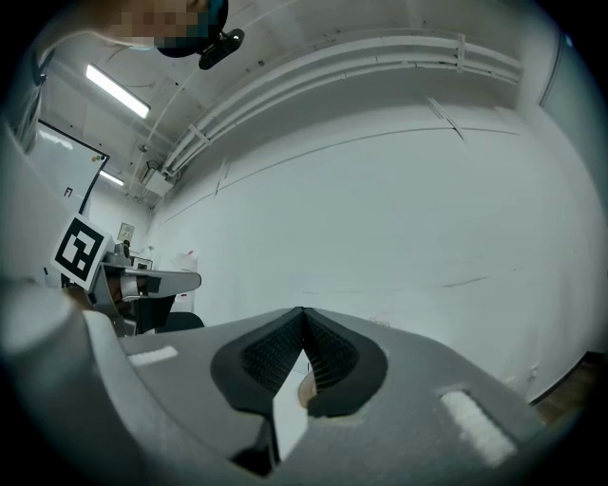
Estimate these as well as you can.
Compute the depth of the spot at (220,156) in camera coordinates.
It's roughly 1832 millimetres from the lens.

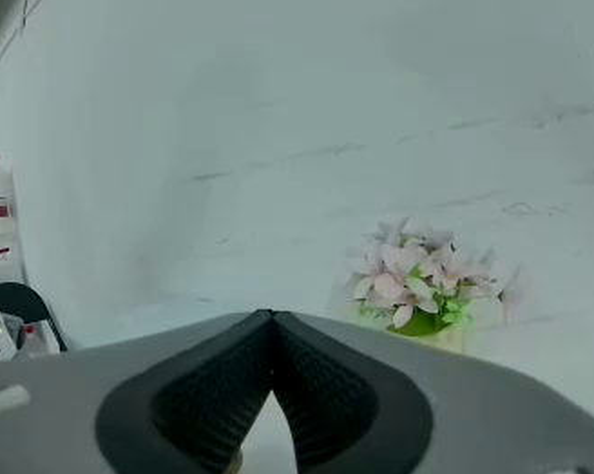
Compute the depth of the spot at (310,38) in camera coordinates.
It's roughly 377 millimetres from the lens.

